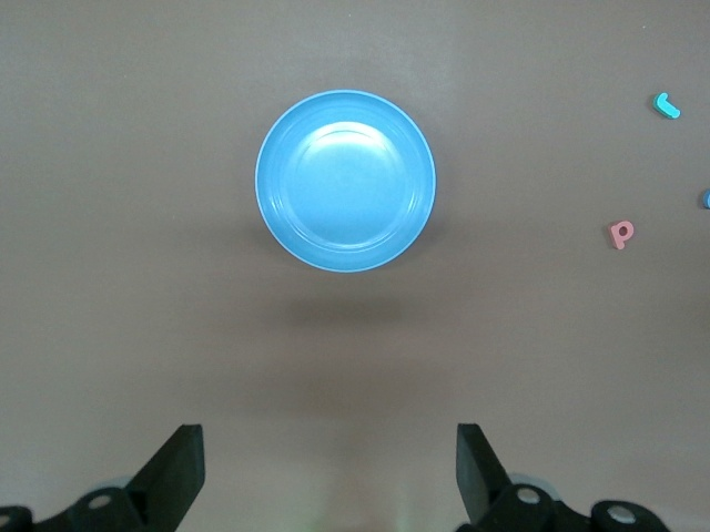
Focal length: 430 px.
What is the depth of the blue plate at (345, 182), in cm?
46.8
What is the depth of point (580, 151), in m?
0.487
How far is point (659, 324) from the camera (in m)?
0.547
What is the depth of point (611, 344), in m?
0.554
